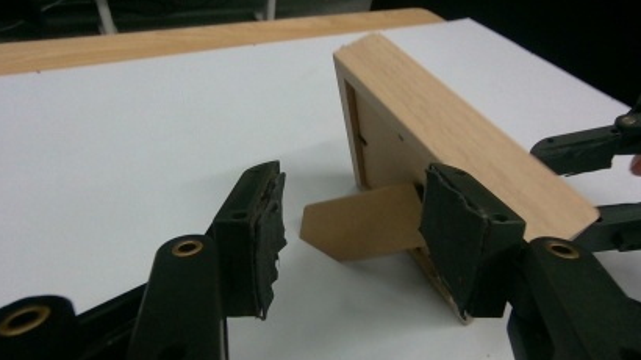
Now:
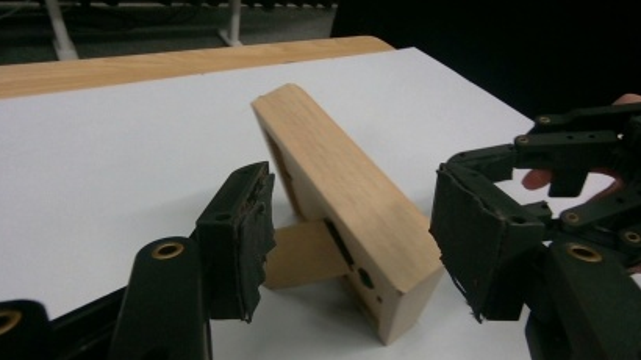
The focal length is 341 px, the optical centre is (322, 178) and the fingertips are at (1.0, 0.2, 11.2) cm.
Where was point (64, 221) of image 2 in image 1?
[128, 187]
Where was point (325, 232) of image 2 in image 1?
[410, 196]
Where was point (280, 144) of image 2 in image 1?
[368, 97]
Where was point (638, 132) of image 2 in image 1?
out of view
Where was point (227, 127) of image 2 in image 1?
[283, 96]
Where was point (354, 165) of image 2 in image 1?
[461, 116]
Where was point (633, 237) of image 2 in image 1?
out of view
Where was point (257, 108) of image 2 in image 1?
[339, 59]
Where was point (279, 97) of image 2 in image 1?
[364, 47]
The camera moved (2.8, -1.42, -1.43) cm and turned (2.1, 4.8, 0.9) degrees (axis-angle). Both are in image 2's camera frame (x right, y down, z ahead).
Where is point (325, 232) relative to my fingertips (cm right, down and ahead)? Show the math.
Same point in image 1: (410, 196)
Lens distortion: small
With the camera's turn undone = (410, 196) rotated by (-2.1, -4.8, -0.9) degrees = (381, 207)
Parallax in x = 381 - 325 = 56 px
Pixels from centre = 381 - 322 = 59 px
Depth = (focal length * move right - pixels from centre * move ahead) / parallax = (341 * 2.8 - 59 * (-1.43)) / 56 = (954.8 - (-84.37)) / 56 = 1039.17 / 56 = 18.6 cm
Right of the camera = (x - centre x) * depth / focal length = (325 - 322) * 18.6 / 341 = 0.2 cm
Down from the camera = (y - centre y) * depth / focal length = (232 - 178) * 18.6 / 341 = 2.9 cm
From the fingertips = (right, down, depth) - fingertips = (0.2, 2.9, 18.6) - (1.0, 0.2, 11.2) = (-0.8, 2.7, 7.4) cm
Between the fingers? no
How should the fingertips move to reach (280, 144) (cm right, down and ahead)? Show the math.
Same point in image 1: (368, 97)
Lens distortion: small
With the camera's turn undone = (368, 97) rotated by (-2.1, -4.8, -0.9) degrees = (338, 110)
Parallax in x = 338 - 280 = 58 px
Pixels from centre = 338 - 322 = 16 px
Depth = (focal length * move right - pixels from centre * move ahead) / parallax = (341 * 2.8 - 16 * (-1.43)) / 58 = (954.8 - (-22.88)) / 58 = 977.68 / 58 = 16.9 cm
Right of the camera = (x - centre x) * depth / focal length = (280 - 322) * 16.9 / 341 = -2.1 cm
Down from the camera = (y - centre y) * depth / focal length = (144 - 178) * 16.9 / 341 = -1.7 cm
From the fingertips = (right, down, depth) - fingertips = (-2.1, -1.7, 16.9) - (1.0, 0.2, 11.2) = (-3.1, -1.9, 5.7) cm
Between the fingers? no
